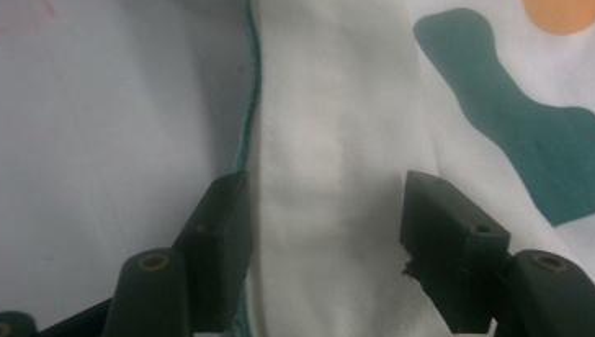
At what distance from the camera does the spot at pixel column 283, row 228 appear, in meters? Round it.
0.09 meters.
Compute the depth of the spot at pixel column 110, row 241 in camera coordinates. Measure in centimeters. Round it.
10 centimeters.
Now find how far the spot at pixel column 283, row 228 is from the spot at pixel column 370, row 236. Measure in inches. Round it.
1 inch.
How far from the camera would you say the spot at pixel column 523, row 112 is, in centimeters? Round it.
16 centimeters.
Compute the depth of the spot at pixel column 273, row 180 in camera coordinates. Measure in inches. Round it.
4 inches.
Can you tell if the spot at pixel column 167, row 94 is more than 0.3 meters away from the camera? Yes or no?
No.
